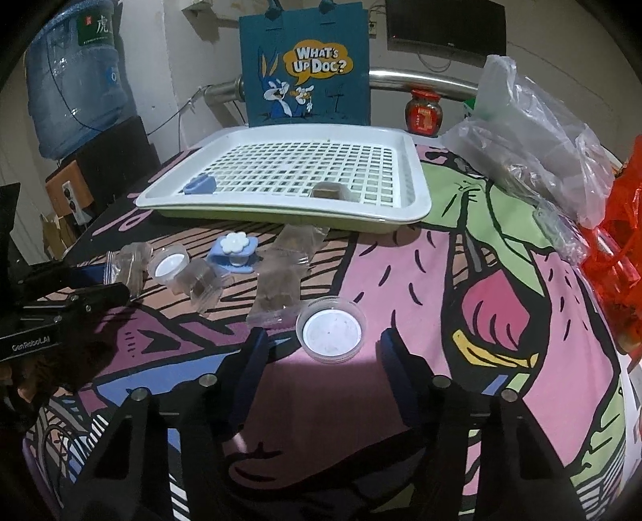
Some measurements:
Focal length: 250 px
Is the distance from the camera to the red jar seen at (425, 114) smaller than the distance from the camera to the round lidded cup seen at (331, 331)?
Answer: no
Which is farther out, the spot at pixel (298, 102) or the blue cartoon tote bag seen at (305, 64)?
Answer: That would be the spot at pixel (298, 102).
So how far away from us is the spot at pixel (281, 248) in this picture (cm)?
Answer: That's 17.3 cm.
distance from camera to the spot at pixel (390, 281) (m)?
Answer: Roughly 0.172 m from the viewpoint.
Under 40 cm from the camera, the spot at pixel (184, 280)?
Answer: yes
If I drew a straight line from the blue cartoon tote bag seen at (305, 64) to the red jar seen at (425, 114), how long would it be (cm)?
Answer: It comes to 26.8 cm.
